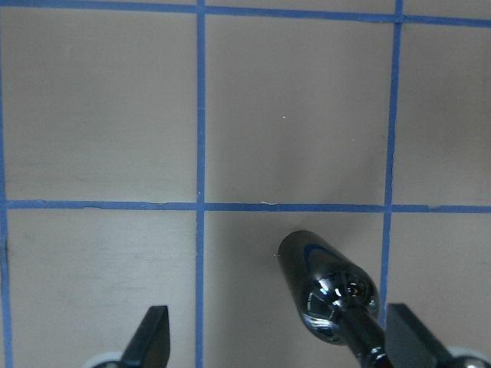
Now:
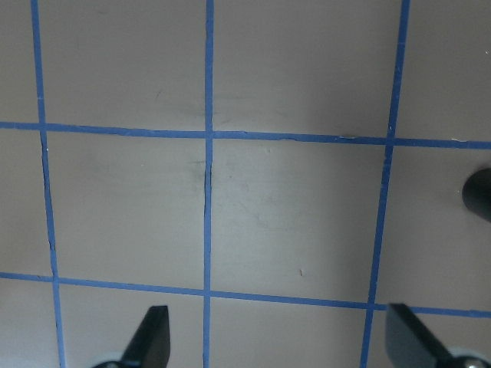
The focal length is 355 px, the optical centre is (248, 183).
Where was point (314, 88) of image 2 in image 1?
[116, 153]
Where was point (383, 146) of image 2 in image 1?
[194, 212]
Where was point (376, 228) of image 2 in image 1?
[195, 299]
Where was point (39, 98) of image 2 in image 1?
out of view
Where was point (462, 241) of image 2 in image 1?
[284, 307]
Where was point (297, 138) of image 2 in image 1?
[102, 206]
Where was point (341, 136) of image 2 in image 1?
[148, 202]
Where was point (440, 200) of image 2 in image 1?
[258, 265]
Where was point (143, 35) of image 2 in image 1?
out of view
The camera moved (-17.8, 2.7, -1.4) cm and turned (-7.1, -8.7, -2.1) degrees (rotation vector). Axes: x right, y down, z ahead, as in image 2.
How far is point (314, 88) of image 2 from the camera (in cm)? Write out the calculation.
In image 1: (116, 153)
Lens distortion: small
With the camera's turn undone = (116, 153) rotated by (7.1, 8.7, 2.1) degrees = (175, 106)
Parallax in x = 175 - 314 = -139 px
Pixels from centre = 175 - 248 = -73 px
Depth = (focal length * move right - pixels from centre * move ahead) / parallax = (355 * (-17.8) - (-73) * (-1.4)) / (-139) = (-6319 - 102.2) / (-139) = -6421.2 / (-139) = 46.2 cm
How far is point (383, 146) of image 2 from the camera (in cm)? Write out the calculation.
In image 1: (194, 212)
Lens distortion: small
With the camera's turn undone = (194, 212) rotated by (7.1, 8.7, 2.1) degrees = (248, 167)
Parallax in x = 248 - 383 = -135 px
Pixels from centre = 248 - 248 = 0 px
Depth = (focal length * move right - pixels from centre * move ahead) / parallax = (355 * (-17.8) - 0 * (-1.4)) / (-135) = (-6319 - 0) / (-135) = -6319 / (-135) = 46.8 cm
